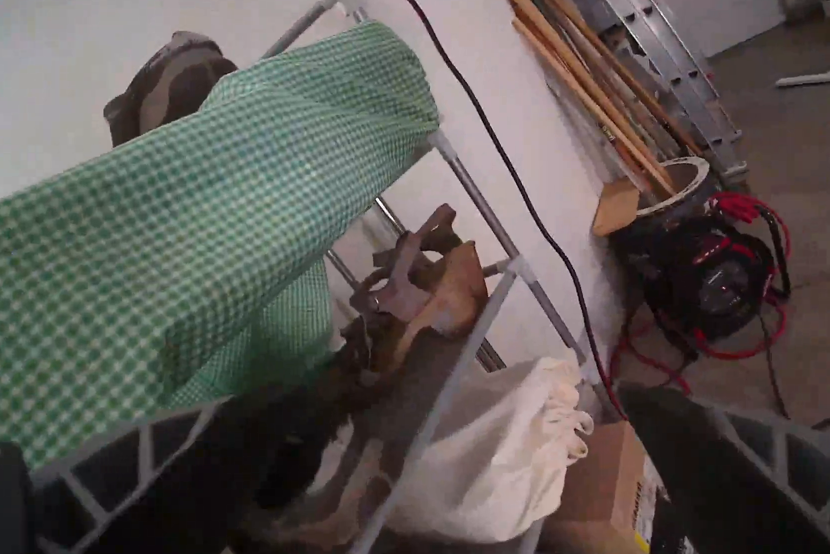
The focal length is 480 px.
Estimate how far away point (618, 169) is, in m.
1.763
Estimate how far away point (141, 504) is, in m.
0.063
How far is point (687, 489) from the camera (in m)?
0.087
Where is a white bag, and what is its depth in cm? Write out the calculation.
Location: (513, 428)
Opposite edges: (442, 540), (570, 360)
Apparent size = √((570 - 442)² + (540 - 360)²) = 221 px
Real size ≈ 23.3 cm
Depth = focal length × real size / apparent size = 480 × 23.3 / 221 = 50.6 cm
